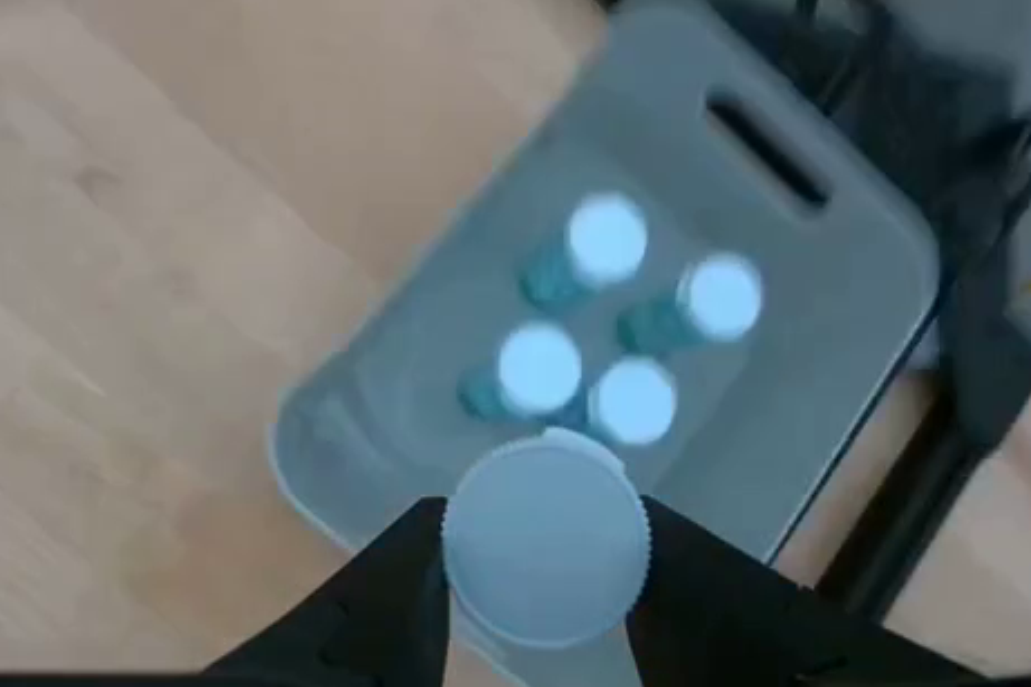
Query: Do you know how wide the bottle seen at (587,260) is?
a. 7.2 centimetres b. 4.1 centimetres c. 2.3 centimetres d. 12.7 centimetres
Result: c.
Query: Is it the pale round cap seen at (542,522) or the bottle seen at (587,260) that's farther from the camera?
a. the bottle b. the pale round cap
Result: a.
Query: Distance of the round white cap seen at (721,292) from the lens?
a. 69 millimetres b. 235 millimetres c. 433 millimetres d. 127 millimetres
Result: b.
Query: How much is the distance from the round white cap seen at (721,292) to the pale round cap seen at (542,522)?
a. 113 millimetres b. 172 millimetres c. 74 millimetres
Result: b.
